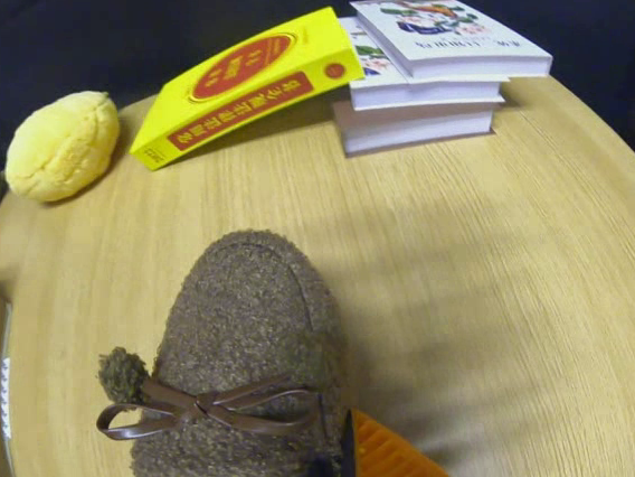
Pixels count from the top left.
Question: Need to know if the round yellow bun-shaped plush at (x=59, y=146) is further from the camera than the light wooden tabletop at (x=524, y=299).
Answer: yep

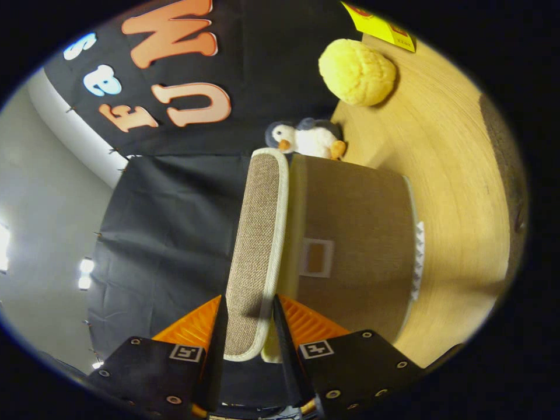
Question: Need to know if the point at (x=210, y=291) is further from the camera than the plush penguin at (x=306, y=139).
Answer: yep

